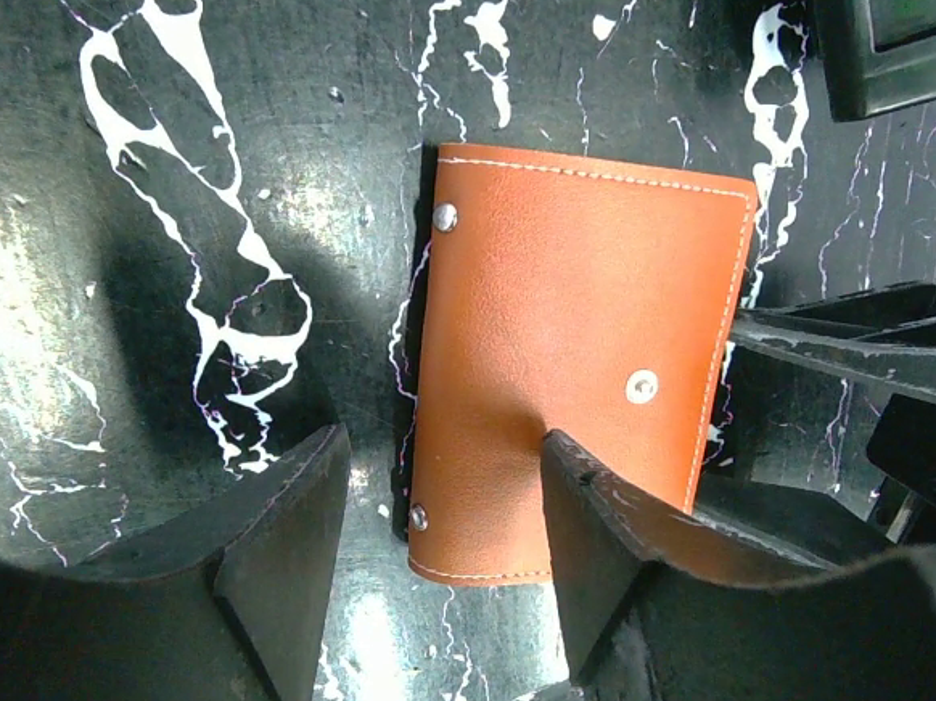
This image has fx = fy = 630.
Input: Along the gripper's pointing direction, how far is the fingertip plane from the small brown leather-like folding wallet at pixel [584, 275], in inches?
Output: 1.0
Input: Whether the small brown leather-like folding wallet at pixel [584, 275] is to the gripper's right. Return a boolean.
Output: true
